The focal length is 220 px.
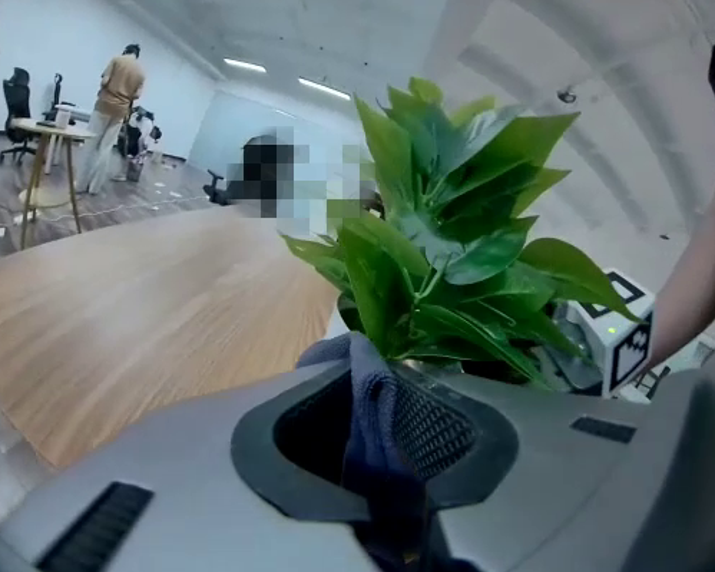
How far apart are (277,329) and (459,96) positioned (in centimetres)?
456.1

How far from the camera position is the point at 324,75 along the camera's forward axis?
3.449m

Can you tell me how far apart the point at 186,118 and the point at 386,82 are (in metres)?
4.743

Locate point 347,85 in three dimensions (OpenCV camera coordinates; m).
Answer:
(-0.269, -4.329, 3.540)

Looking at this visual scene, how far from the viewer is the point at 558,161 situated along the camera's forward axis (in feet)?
9.228

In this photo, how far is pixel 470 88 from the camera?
2.393 m

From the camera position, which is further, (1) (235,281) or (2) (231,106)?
(2) (231,106)

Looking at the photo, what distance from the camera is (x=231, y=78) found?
356.6 cm

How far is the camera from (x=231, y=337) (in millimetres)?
217

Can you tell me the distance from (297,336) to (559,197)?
20.394 feet

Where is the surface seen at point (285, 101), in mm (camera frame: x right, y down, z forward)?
(-1760, -4292, 3904)

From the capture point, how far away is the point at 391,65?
8.788ft

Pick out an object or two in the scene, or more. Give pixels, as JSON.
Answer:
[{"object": "grey-blue cloth", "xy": [381, 415]}]

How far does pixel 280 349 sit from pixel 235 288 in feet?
0.410

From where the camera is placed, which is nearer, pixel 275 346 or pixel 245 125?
pixel 275 346

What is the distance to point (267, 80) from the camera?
3633 mm

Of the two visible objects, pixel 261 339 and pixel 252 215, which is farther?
pixel 252 215

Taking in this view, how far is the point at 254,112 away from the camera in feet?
13.083
